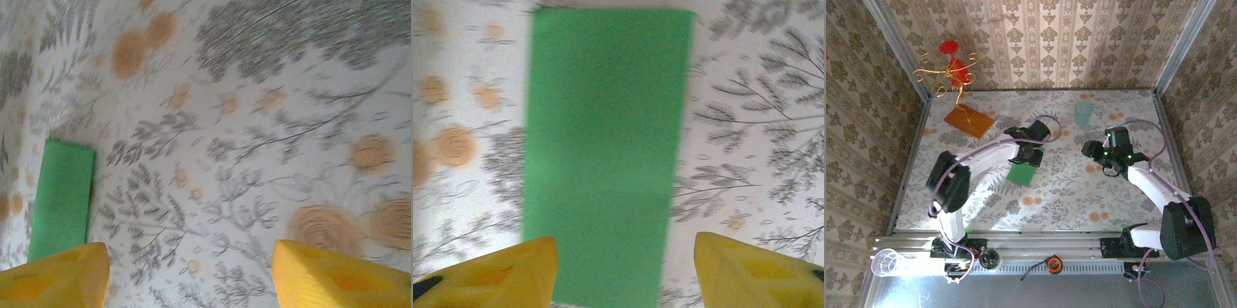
For the paper at (62, 197), what's the left/right correction for the gripper?
a: 129mm to the right
b: 129mm to the left
b
How far in the gripper's pointing direction does the paper at (62, 197) lie beyond the fingertips?
a: 428mm
b: 278mm
c: 180mm
c
